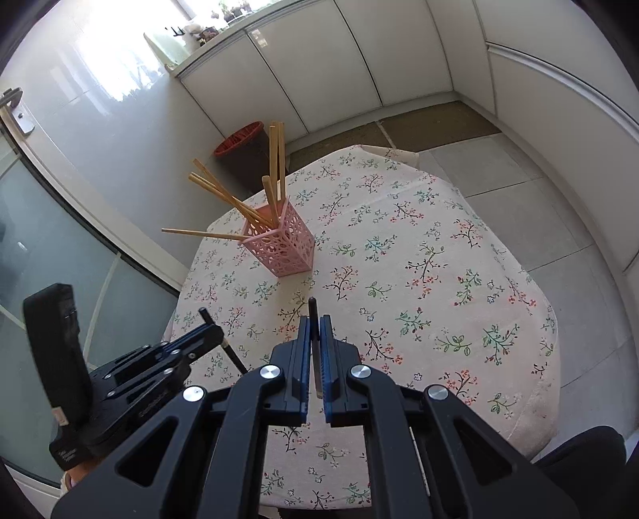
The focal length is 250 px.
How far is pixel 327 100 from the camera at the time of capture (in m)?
0.985

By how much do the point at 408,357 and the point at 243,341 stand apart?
25.2 centimetres

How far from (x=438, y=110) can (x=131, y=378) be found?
54.95 inches

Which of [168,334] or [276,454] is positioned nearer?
[276,454]

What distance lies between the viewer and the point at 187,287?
536mm

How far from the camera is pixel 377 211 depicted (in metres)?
0.401

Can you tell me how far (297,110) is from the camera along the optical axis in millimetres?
1029

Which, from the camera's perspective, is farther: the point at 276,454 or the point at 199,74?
the point at 199,74

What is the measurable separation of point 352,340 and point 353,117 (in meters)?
1.149

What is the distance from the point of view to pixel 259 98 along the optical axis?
956mm

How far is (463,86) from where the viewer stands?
2.473 ft

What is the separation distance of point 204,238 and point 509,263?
26.47 inches

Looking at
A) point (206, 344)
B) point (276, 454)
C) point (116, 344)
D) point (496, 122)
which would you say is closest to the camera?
point (206, 344)

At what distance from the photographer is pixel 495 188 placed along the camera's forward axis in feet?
1.954

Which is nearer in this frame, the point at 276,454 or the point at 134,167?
the point at 276,454

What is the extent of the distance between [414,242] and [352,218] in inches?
4.90

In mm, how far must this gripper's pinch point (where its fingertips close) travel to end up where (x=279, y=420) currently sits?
69

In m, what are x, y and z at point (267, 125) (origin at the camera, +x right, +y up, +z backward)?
(-0.243, 0.696, -1.083)

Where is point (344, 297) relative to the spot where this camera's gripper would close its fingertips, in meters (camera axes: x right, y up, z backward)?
(0.039, -0.010, -0.210)

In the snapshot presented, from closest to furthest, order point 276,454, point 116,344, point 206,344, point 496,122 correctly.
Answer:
1. point 206,344
2. point 276,454
3. point 116,344
4. point 496,122

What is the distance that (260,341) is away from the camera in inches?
14.10

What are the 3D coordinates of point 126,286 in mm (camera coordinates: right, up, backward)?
(-420, -51, -429)

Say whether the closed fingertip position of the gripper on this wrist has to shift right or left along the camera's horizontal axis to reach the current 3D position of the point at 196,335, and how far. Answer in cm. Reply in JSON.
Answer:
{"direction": "left", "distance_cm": 9.5}

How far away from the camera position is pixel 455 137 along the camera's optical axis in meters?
0.792

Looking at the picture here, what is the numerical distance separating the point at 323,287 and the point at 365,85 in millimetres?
1050

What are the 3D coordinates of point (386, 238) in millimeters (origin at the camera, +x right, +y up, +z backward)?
(107, 39, -362)

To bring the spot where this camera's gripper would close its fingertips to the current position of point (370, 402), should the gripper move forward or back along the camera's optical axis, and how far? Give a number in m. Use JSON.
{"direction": "back", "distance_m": 0.068}
